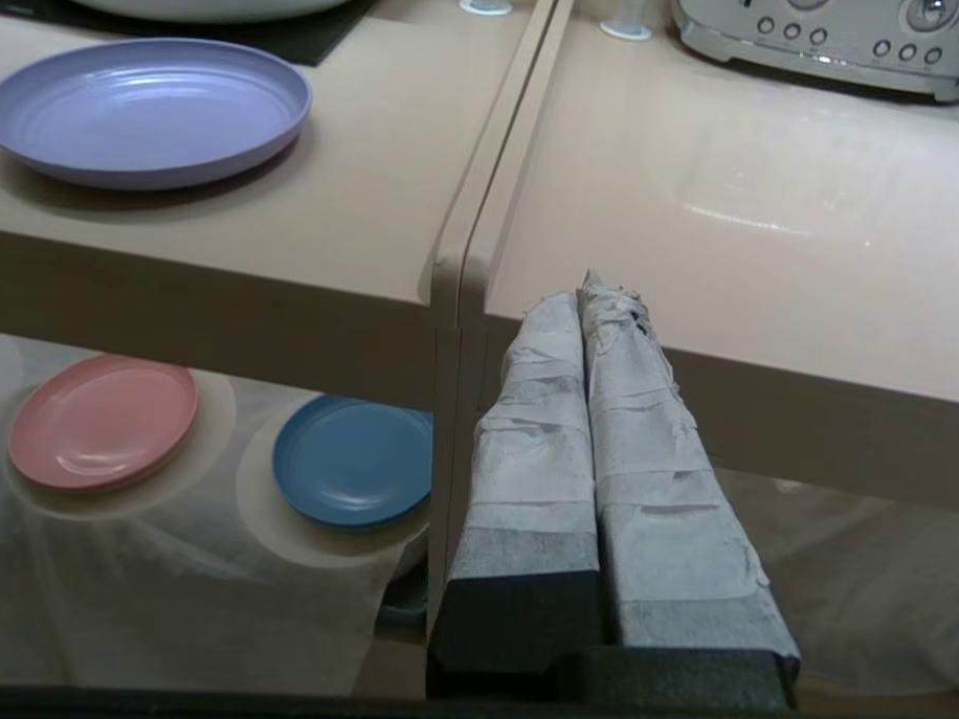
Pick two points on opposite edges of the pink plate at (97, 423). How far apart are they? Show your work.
True span ≈ 18.8 cm
Edges: (14, 423), (193, 423)
Apparent span = 193 − 14 = 179 px
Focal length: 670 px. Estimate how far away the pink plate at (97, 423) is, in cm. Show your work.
Depth = focal length × true span ÷ apparent span = 670 × 18.8 ÷ 179 = 70.4 cm
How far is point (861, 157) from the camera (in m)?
0.545
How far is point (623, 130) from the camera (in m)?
0.528
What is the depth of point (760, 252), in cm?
42.9
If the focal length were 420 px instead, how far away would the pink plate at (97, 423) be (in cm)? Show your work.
Depth = focal length × true span ÷ apparent span = 420 × 18.8 ÷ 179 = 44.1 cm
